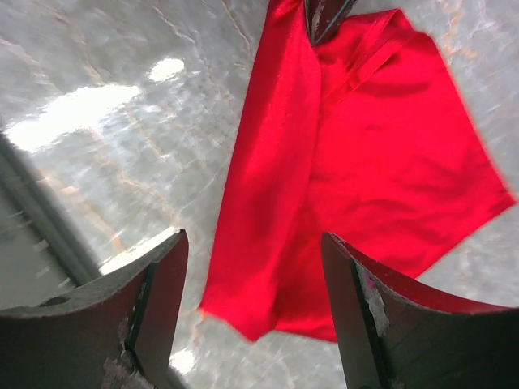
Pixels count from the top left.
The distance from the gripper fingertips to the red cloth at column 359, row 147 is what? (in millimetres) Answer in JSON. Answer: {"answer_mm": 130}
